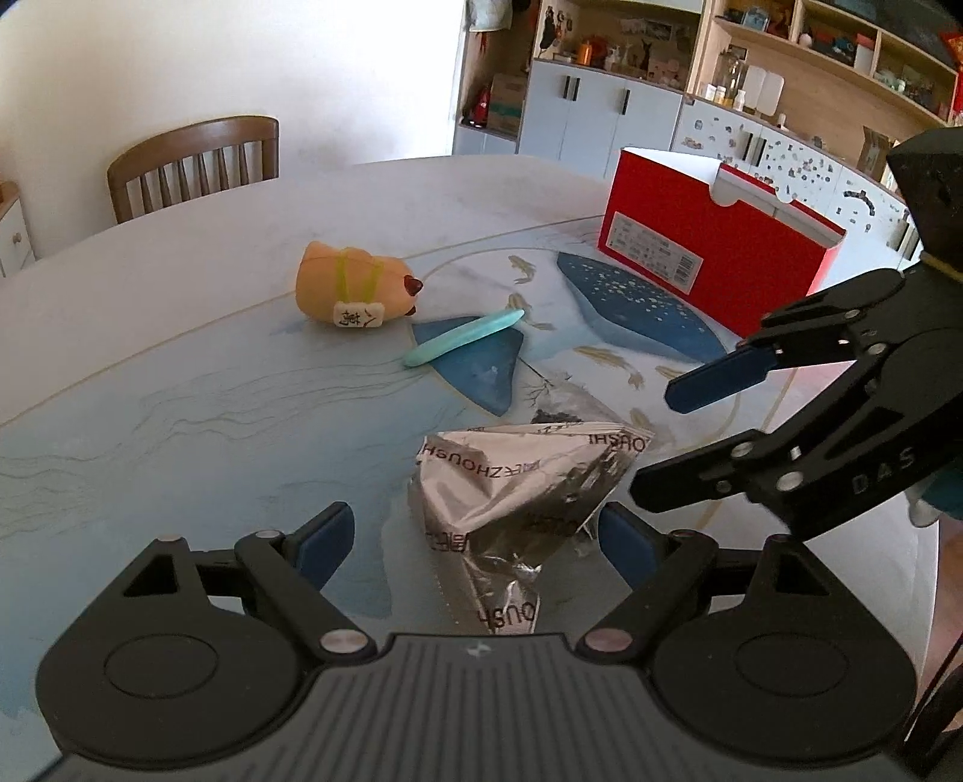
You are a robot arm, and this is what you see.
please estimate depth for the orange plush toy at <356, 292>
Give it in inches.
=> 9.8 in
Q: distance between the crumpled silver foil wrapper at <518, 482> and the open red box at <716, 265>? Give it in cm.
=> 31.2 cm
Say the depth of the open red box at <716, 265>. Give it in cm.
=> 33.9 cm
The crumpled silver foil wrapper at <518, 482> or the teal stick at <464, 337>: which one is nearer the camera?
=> the crumpled silver foil wrapper
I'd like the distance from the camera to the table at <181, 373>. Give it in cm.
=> 22.8 cm
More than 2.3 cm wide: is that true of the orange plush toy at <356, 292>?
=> yep
